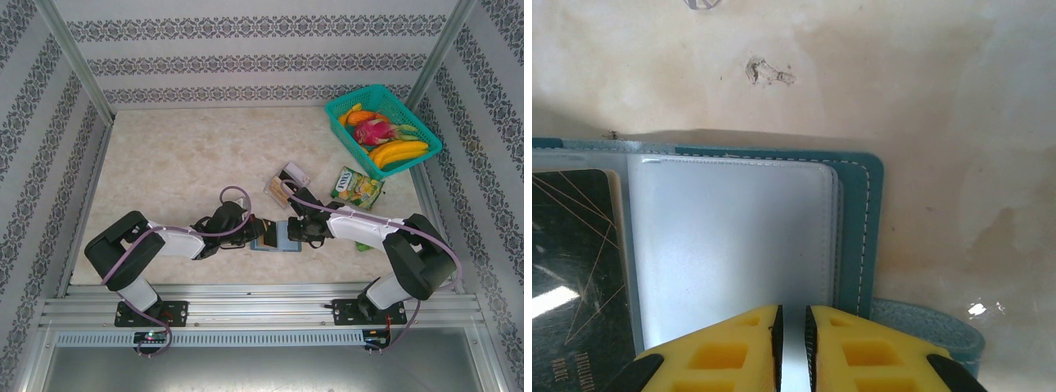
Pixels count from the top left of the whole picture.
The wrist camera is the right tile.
- the black card at (569, 270) up/down offset (gripper frame) (millimeters; positive means down): -11
- sideways offset of the black card at (569, 270) from fingertips (millimeters; positive means right): -69
- jaw tips to the black card at (569, 270) forward along the gripper's pointing direction (millimeters): 9
